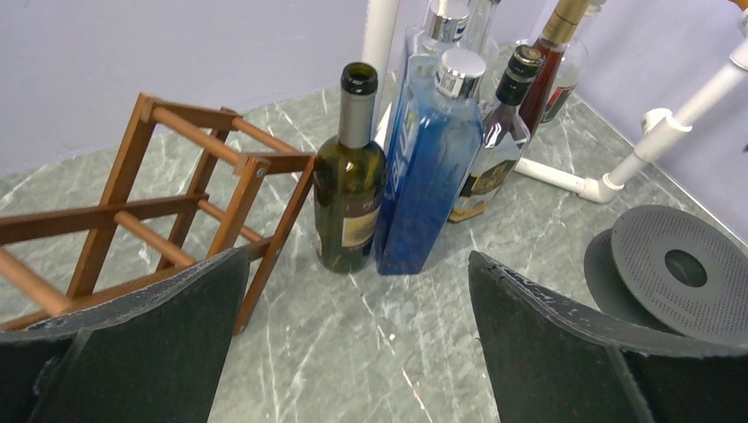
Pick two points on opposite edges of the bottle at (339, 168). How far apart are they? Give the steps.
Actual size ≈ 6.9 cm
Opposite edges: (314, 168), (385, 168)
Size in the image = 385 − 314 = 71 px
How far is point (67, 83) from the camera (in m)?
0.49
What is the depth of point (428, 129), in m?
0.30
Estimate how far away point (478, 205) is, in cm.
50.4
